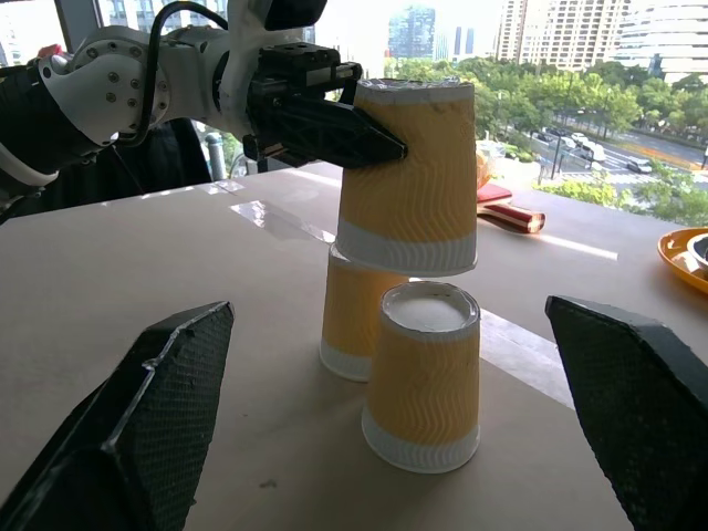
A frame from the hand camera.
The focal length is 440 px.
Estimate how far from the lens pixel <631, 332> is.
approx. 0.07 m
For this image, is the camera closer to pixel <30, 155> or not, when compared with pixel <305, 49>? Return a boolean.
false
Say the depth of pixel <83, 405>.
approx. 0.06 m
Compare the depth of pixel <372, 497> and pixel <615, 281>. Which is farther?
pixel <615, 281>
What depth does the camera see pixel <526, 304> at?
approx. 0.38 m
